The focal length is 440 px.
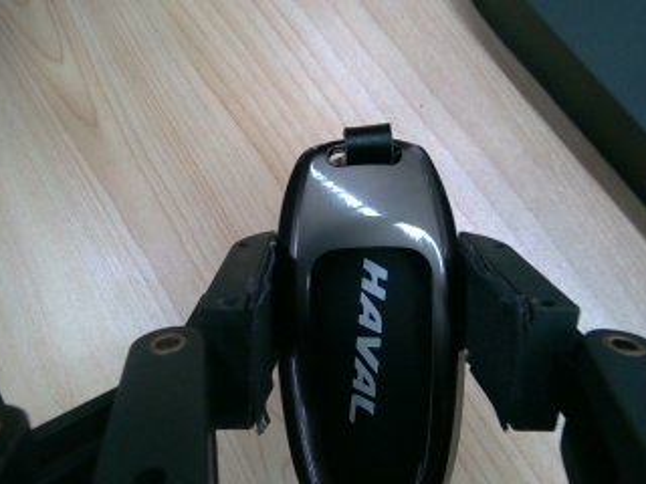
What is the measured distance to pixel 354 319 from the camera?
0.082m

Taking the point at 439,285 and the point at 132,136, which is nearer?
the point at 439,285

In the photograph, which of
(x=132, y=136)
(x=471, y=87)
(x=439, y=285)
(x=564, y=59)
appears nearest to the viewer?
(x=439, y=285)

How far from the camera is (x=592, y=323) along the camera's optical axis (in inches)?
6.32

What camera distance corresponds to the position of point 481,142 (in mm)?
174

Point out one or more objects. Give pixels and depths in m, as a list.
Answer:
- glossy dark car key (368, 303): 0.081 m

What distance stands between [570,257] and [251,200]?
12.9 centimetres

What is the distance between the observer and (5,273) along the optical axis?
0.204m

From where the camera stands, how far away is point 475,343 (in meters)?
0.080

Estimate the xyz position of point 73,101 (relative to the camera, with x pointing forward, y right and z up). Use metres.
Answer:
(0.208, -0.118, 0.066)

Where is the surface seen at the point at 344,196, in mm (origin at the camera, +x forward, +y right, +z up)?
(81, 4, 8)

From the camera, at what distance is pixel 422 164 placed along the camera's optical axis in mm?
83

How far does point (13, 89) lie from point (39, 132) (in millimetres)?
28

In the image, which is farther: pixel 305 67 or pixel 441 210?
pixel 305 67

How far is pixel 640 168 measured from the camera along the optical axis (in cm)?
15.2

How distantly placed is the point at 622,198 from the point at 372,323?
0.449 ft

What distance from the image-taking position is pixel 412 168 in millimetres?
82
